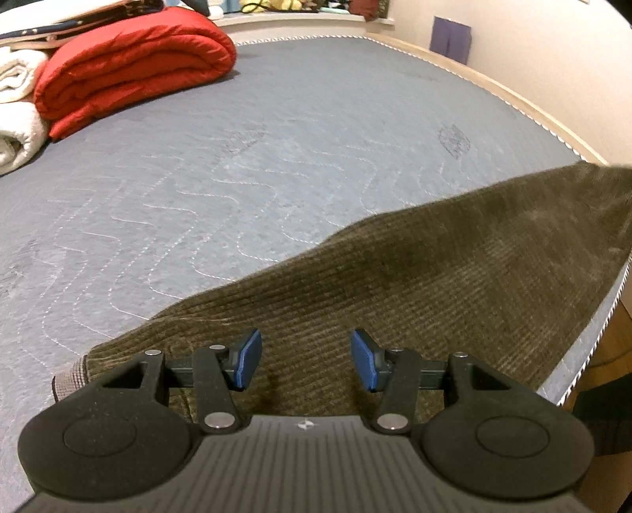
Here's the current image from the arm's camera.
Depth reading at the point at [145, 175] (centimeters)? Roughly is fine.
40
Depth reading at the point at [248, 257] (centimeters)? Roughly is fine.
30
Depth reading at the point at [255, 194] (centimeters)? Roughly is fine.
37
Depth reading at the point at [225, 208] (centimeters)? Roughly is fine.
35
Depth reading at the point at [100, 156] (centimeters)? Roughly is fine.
45
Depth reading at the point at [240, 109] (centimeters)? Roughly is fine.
54
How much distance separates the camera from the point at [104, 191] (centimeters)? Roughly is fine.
38
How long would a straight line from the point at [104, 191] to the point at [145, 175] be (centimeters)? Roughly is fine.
8
